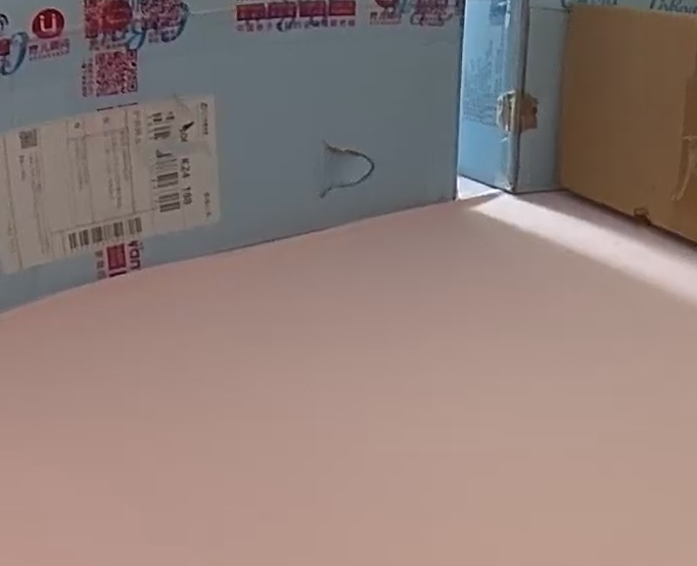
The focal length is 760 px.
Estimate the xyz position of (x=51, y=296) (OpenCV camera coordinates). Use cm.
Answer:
(-16.7, 0.0, 40.8)

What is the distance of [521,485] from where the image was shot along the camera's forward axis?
8.83 inches

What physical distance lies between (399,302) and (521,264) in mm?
87

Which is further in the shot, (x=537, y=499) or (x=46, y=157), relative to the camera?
(x=46, y=157)

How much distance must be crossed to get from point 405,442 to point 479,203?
315 mm

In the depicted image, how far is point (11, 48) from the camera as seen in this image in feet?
1.197

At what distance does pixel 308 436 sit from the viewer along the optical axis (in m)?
0.258

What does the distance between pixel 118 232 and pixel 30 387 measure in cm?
13.6

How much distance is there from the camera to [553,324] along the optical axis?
13.33 inches

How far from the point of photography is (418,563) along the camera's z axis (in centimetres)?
19.4

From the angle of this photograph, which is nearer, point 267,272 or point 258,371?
point 258,371

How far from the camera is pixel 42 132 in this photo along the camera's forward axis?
0.387 m

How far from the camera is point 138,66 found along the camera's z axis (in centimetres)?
40.4

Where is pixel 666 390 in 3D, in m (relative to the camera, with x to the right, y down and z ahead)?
(0.123, 0.040, 0.276)

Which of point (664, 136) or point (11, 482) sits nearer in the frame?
point (11, 482)

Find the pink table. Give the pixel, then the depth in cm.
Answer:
[412, 426], 26.1 cm

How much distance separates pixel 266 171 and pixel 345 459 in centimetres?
25.4

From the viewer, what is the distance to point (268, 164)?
459 millimetres
